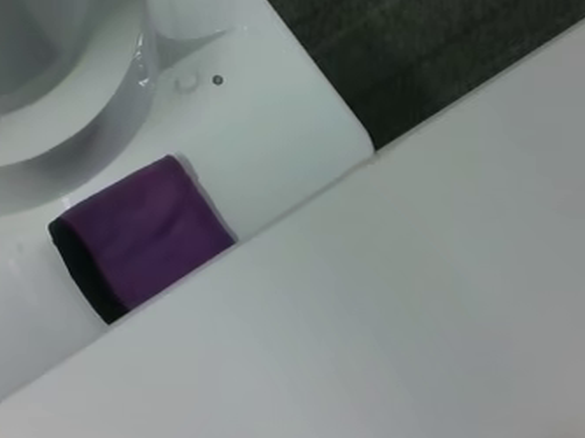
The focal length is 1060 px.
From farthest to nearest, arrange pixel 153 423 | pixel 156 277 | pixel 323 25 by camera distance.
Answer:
pixel 323 25
pixel 156 277
pixel 153 423

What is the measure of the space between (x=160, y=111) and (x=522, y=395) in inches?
22.85

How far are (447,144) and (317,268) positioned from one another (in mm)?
39

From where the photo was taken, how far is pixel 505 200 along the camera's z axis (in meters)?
0.220

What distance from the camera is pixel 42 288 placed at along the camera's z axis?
711 millimetres

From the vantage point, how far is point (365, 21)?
1097 millimetres

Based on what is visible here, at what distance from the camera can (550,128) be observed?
22.6 cm

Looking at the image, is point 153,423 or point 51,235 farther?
point 51,235

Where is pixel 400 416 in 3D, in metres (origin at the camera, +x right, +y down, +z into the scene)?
(0.020, 0.037, 0.206)

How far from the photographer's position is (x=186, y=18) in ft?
2.573

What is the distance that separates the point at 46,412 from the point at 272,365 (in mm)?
44

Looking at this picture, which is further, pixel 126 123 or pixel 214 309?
pixel 126 123

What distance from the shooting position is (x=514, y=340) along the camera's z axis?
0.695 feet

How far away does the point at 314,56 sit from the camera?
1084 mm

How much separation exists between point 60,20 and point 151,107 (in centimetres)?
16.9

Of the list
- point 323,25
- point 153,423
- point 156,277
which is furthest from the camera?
point 323,25

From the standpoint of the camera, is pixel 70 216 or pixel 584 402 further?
pixel 70 216

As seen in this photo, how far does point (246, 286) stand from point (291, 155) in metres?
0.553

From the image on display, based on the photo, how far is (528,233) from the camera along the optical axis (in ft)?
0.717

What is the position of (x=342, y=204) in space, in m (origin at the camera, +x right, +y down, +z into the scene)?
(0.010, -0.003, 0.218)

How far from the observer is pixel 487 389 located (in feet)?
0.685

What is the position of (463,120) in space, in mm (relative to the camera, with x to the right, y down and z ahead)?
(36, -21, 225)

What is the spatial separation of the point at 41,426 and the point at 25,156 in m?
0.480
